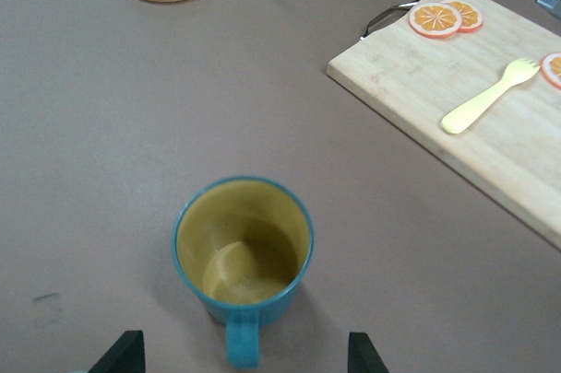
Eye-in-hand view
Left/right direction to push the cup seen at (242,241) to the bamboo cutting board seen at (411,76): right.
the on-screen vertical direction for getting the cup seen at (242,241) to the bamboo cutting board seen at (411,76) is up
